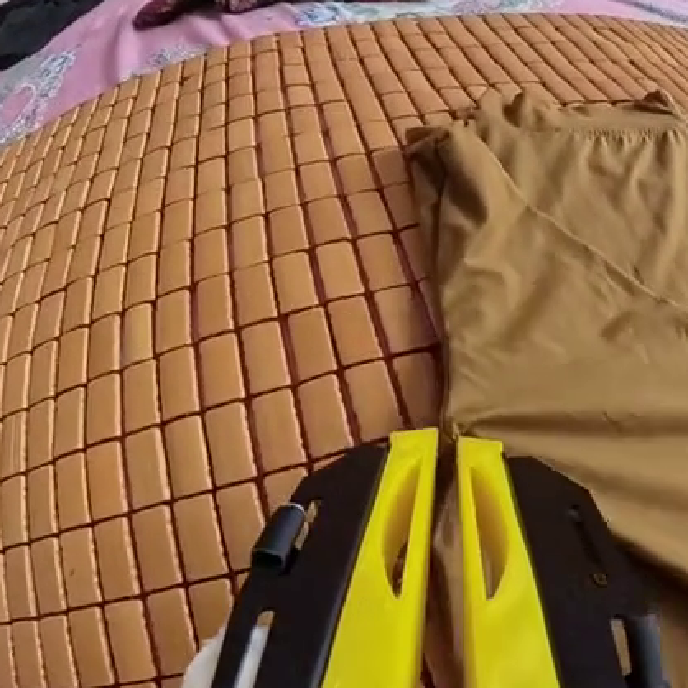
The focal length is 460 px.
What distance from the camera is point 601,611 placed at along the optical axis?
60mm

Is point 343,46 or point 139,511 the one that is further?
point 343,46

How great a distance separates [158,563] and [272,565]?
138 millimetres

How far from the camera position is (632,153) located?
278 mm

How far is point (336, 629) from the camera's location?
6.6cm

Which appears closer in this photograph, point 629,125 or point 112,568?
point 112,568

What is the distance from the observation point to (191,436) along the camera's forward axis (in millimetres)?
212

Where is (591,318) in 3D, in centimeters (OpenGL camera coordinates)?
(12.4, 1.7, -21.4)

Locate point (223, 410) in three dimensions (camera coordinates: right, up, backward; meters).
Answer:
(-0.057, -0.029, -0.216)

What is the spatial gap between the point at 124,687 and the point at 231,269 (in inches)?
8.35

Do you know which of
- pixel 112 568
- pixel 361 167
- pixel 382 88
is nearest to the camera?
pixel 112 568

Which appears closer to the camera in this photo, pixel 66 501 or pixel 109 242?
pixel 66 501

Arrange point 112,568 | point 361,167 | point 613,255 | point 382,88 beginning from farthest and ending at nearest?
point 382,88 > point 361,167 > point 613,255 > point 112,568

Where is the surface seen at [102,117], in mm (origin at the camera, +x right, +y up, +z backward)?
(-231, 214, -392)

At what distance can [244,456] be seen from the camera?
0.20 m

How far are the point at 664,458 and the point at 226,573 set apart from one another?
203 millimetres

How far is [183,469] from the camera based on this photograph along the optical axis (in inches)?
8.07

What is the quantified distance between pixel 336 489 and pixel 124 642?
155 millimetres

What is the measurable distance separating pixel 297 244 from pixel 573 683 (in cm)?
24.1

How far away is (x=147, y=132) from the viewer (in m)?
0.36

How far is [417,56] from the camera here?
14.61 inches

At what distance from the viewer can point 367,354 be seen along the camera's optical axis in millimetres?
218

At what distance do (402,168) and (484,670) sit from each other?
0.911 ft
